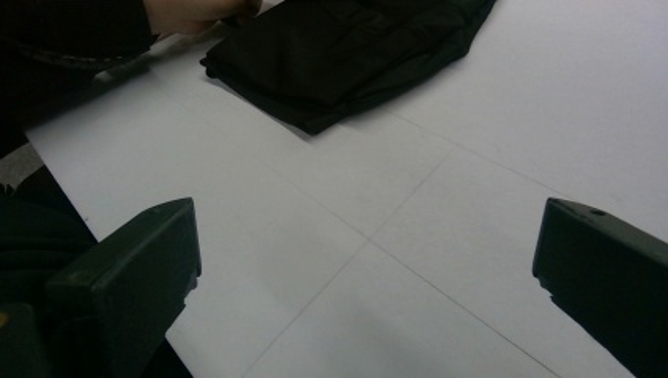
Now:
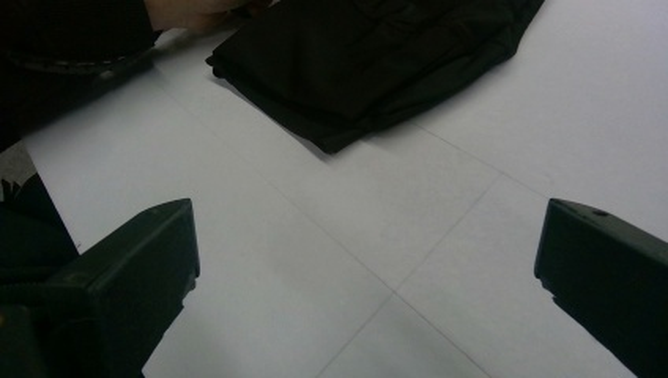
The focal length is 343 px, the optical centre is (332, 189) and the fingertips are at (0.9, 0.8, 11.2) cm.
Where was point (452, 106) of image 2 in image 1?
[416, 94]
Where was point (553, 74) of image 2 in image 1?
[499, 68]
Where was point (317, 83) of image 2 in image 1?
[299, 77]
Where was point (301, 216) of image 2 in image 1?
[288, 185]
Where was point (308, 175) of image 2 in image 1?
[293, 153]
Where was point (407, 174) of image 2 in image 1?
[378, 148]
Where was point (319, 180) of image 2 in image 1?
[302, 156]
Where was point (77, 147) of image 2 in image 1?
[81, 138]
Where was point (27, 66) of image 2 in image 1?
[36, 58]
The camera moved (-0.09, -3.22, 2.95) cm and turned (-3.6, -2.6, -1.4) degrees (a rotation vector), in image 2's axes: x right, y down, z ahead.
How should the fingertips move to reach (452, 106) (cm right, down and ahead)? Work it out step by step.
In image 1: (416, 94)
Lens distortion: small
Corrected for the turn = (416, 94) rotated by (3.6, 2.6, 1.4) degrees = (437, 71)
Disparity in y = 71 - 106 = -35 px
Pixels from centre = 71 - 189 = -118 px
Depth = (focal length * move down - pixels from centre * move ahead) / disparity = (343 * (-3.22) - (-118) * 2.95) / (-35) = (-1104.46 - (-348.1)) / (-35) = -756.36 / (-35) = 21.6 cm
Right of the camera = (x - centre x) * depth / focal length = (452 - 332) * 21.6 / 343 = 7.6 cm
Down from the camera = (y - centre y) * depth / focal length = (106 - 189) * 21.6 / 343 = -5.2 cm
From the fingertips = (right, down, depth) - fingertips = (7.6, -5.2, 21.6) - (0.9, 0.8, 11.2) = (6.7, -6.0, 10.4) cm
Would closing now pinch that exact spot? no
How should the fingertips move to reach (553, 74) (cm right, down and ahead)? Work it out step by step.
In image 1: (499, 68)
Lens distortion: small
Corrected for the turn = (499, 68) rotated by (3.6, 2.6, 1.4) degrees = (527, 44)
Disparity in y = 44 - 74 = -30 px
Pixels from centre = 44 - 189 = -145 px
Depth = (focal length * move down - pixels from centre * move ahead) / disparity = (343 * (-3.22) - (-145) * 2.95) / (-30) = (-1104.46 - (-427.75)) / (-30) = -676.71 / (-30) = 22.6 cm
Right of the camera ~ 14.7 cm
Down from the camera ~ -7.7 cm
From the fingertips = (right, down, depth) - fingertips = (14.7, -7.7, 22.6) - (0.9, 0.8, 11.2) = (13.8, -8.5, 11.4) cm
Would closing now pinch that exact spot? no
